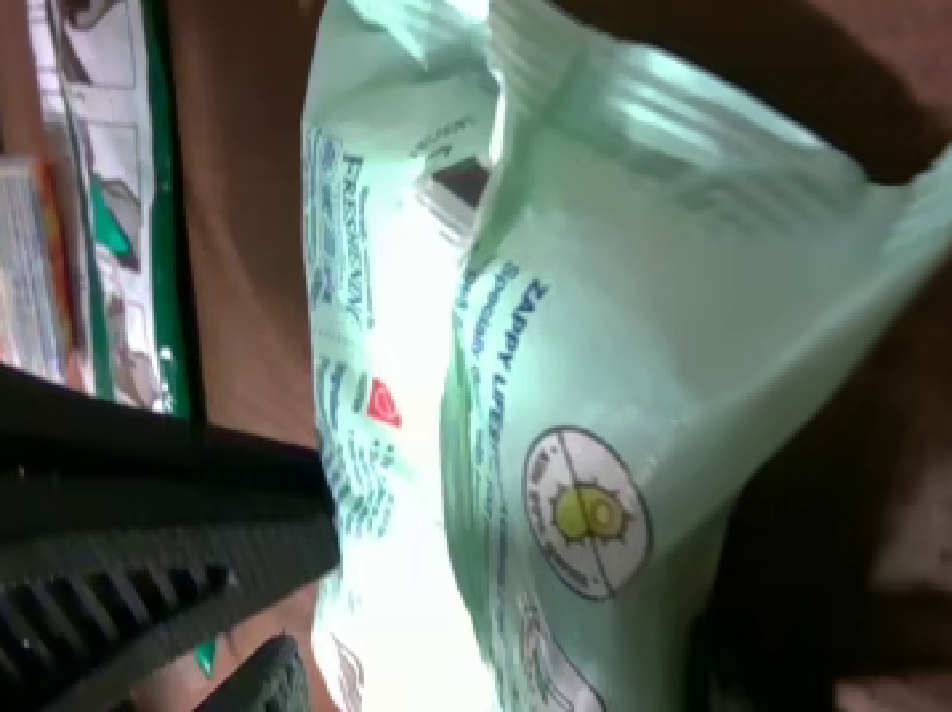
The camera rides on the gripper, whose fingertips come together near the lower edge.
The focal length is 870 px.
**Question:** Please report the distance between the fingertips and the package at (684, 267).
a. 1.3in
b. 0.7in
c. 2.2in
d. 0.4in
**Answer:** c.

